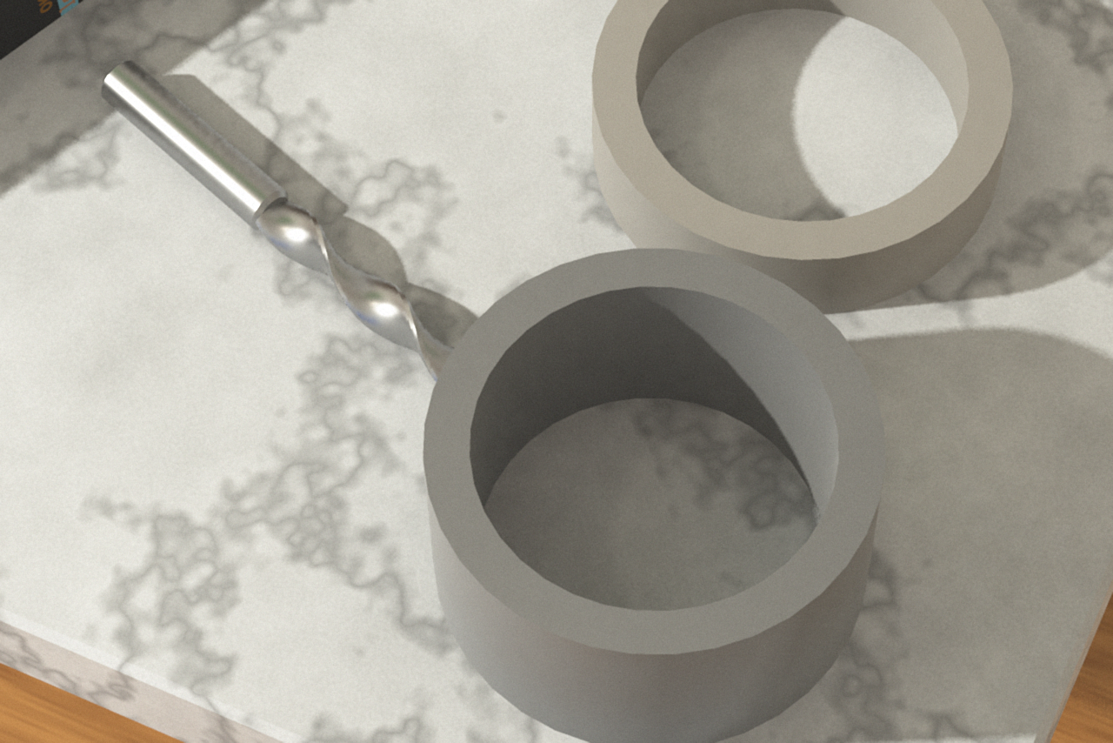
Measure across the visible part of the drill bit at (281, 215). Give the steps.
True size ≈ 1.0 cm
Opposite edges: (264, 236), (292, 203)
Size in the image = √((292 − 264)² + (236 − 203)²) = 43 px
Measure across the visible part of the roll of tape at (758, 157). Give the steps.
True size ≈ 9.3 cm
Opposite edges: (594, 157), (1003, 157)
Size in the image = 1003 − 594 = 409 px
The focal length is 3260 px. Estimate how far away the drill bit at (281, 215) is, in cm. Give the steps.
Distance from the camera = focal length × true size / size in the image = 3260 × 1.0 / 43 = 75.8 cm
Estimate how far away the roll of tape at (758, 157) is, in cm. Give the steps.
Distance from the camera = focal length × true size / size in the image = 3260 × 9.3 / 409 = 74.1 cm
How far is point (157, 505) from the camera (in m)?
0.720
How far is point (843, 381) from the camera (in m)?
0.678
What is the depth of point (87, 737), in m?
1.361
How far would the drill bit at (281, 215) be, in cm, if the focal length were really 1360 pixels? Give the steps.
Distance from the camera = focal length × true size / size in the image = 1360 × 1.0 / 43 = 31.6 cm
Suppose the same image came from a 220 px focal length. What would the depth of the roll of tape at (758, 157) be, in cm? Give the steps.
Distance from the camera = focal length × true size / size in the image = 220 × 9.3 / 409 = 5.0 cm
